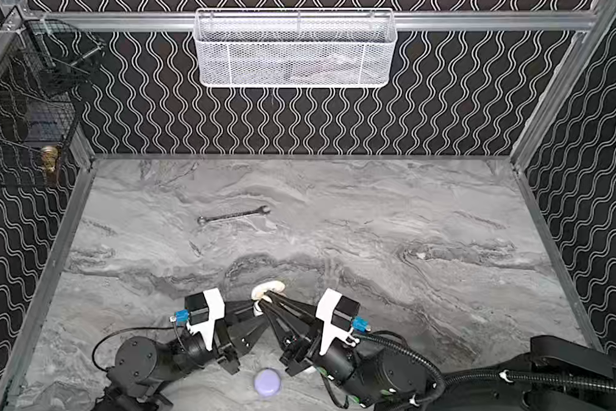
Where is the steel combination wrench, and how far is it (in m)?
(260, 208), 1.118 m
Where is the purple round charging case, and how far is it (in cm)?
(267, 383), 84.5 cm
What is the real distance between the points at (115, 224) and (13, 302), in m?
0.27
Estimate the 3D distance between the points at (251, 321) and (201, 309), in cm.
9.7
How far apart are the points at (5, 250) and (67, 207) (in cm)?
28.2
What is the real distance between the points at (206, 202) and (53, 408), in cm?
54.1
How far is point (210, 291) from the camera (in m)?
0.60
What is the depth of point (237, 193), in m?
1.15
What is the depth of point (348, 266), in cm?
102.0
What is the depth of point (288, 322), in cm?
61.4
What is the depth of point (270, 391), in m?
0.83
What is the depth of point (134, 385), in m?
0.57
